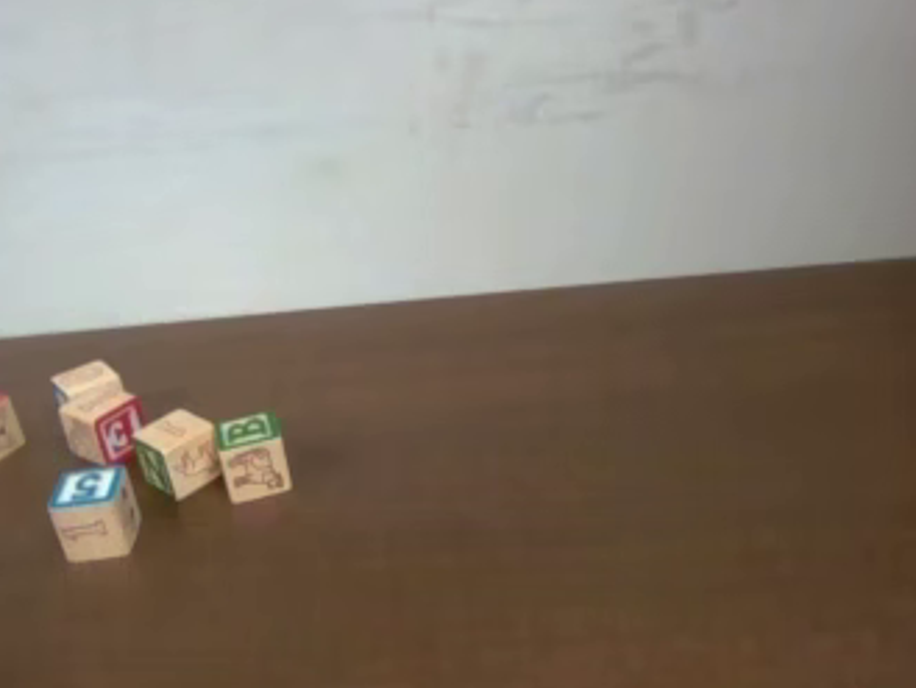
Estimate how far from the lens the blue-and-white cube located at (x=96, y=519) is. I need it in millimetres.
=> 399 mm
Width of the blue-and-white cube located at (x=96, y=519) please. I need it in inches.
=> 1.4 in
